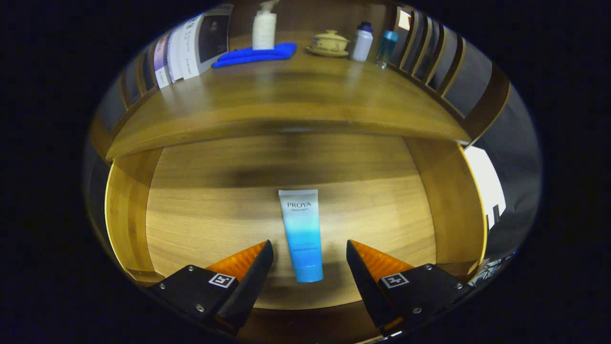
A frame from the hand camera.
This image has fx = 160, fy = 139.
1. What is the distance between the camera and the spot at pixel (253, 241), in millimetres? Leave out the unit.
164
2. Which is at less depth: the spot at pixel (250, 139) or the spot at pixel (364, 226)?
spot at pixel (364, 226)
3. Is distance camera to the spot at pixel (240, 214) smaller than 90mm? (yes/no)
No.
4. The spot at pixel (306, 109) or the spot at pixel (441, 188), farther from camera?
spot at pixel (441, 188)
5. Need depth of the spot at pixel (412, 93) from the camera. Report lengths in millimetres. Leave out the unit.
167
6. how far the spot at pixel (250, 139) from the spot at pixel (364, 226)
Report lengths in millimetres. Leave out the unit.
227
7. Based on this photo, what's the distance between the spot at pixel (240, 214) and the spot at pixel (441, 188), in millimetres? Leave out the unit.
293
